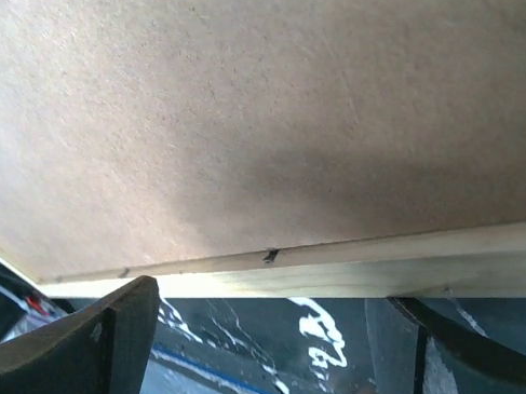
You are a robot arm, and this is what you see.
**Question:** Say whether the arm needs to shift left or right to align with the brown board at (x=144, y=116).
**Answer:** Left

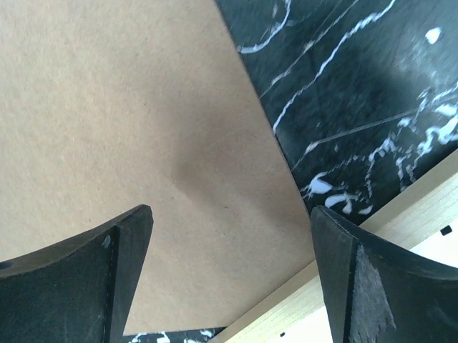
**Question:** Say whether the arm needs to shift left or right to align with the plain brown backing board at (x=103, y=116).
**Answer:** Left

